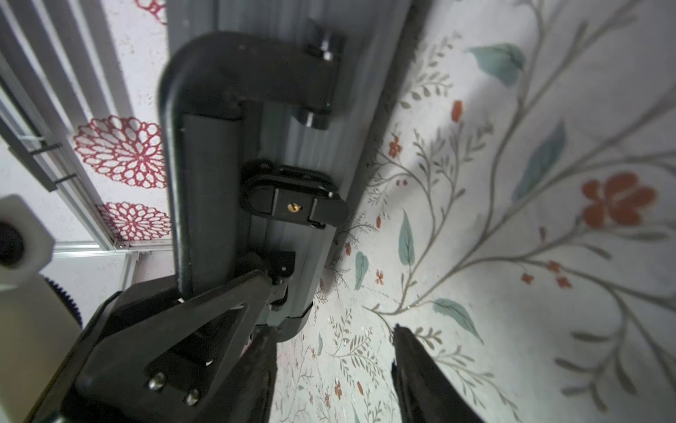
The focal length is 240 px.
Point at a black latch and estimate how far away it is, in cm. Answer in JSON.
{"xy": [285, 192], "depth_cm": 12.6}
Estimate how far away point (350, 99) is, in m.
0.12
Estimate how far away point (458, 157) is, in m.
0.12
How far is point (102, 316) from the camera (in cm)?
12.4
